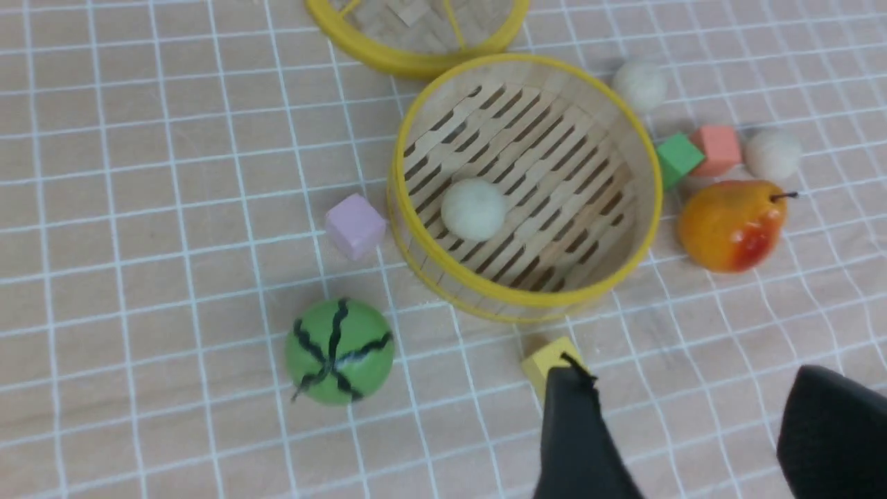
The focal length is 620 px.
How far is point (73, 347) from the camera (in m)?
0.44
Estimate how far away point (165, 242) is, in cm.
47.8
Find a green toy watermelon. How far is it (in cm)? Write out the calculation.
Location: (340, 342)
Edge pixels: (285, 355), (393, 348)
Size in the image = √((393 − 285)² + (355 − 348)²) = 108 px
True size ≈ 7.2 cm
Depth = focal length × true size / size in the image = 620 × 7.2 / 108 = 41.3 cm
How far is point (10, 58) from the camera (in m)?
0.50
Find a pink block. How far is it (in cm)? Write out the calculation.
Location: (355, 224)
Edge pixels: (335, 206), (374, 248)
Size in the image = √((374 − 335)² + (248 − 206)²) = 57 px
True size ≈ 4.5 cm
Depth = focal length × true size / size in the image = 620 × 4.5 / 57 = 48.9 cm
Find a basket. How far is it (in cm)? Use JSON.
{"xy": [515, 122], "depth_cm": 54.8}
